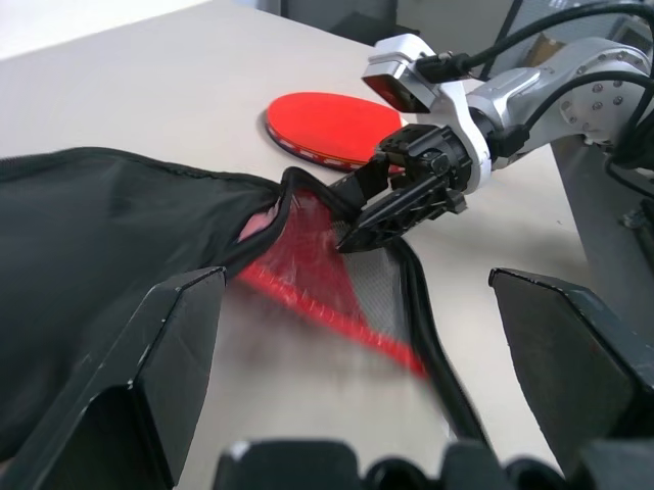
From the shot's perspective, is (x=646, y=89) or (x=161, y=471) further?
(x=646, y=89)

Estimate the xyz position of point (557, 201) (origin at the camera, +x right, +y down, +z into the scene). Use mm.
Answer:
(243, -49, 420)

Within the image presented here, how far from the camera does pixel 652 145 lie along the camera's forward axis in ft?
0.832

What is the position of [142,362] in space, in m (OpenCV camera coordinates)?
(-0.028, 0.017, 0.060)

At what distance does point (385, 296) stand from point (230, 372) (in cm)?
10.6

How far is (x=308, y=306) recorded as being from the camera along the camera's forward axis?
0.221m

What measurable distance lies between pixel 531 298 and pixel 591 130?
0.245 meters

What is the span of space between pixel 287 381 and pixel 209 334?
129 millimetres

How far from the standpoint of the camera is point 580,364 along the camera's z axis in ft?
0.225

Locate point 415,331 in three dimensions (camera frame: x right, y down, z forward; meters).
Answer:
(0.054, 0.051, 0.244)

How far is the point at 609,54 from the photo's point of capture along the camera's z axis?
252mm

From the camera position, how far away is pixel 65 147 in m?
0.299

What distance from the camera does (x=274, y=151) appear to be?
1.247 feet

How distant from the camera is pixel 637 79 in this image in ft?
0.781

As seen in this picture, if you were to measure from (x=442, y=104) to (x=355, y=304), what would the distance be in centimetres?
13.3

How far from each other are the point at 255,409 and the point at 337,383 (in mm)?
45

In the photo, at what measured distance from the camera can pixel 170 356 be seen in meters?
0.067

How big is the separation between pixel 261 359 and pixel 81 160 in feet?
0.623

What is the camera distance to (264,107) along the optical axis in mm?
443

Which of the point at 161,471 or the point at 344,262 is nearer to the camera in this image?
the point at 161,471

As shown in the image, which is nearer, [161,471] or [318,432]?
[161,471]
